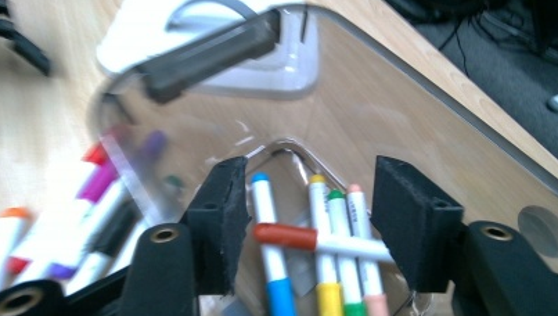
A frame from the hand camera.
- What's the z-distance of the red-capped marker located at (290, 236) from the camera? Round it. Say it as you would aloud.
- twenty-two centimetres
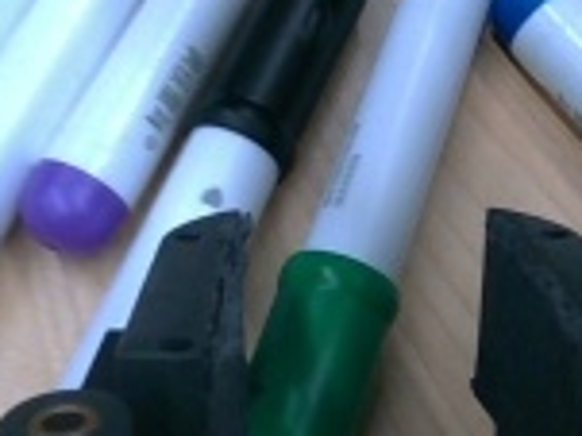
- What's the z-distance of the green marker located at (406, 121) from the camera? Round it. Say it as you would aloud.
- twelve centimetres
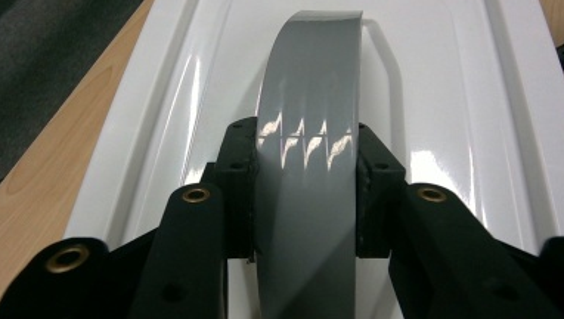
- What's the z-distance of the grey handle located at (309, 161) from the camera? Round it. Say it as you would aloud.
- nine centimetres
